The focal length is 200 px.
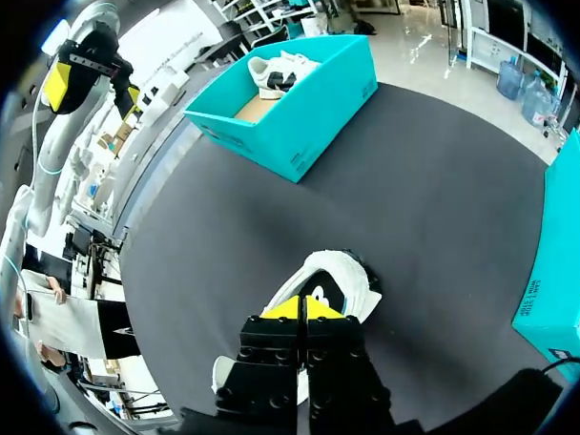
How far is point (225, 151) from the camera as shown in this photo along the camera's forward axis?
0.482 metres

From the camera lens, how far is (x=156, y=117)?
4.293ft

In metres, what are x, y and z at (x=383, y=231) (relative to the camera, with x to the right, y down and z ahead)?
(0.124, 0.018, 0.246)

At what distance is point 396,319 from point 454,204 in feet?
0.576

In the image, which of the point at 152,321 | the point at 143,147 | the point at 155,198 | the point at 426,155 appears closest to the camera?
the point at 426,155

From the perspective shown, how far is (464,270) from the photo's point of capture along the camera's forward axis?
176 millimetres

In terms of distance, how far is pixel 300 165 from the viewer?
1.035 ft

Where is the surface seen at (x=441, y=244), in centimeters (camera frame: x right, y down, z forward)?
(19.3, 3.4, 20.3)

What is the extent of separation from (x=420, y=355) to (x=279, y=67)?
0.588m

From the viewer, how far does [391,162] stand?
27.6 centimetres

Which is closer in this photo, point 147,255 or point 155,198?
point 147,255

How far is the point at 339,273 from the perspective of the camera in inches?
5.68

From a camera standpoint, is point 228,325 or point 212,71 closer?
point 228,325

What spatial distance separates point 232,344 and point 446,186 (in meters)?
0.417

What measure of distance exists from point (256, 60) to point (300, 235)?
1.539 ft

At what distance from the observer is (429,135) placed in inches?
10.28

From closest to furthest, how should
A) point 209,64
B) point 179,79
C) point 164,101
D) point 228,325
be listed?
point 228,325
point 164,101
point 179,79
point 209,64

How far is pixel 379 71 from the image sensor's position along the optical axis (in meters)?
1.427

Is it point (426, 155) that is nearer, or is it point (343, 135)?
point (426, 155)

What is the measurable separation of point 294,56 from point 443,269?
0.499 m

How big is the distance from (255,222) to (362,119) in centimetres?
27.8

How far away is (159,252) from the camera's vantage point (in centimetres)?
46.4

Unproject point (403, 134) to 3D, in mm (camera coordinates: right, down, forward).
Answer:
(191, -145, 285)
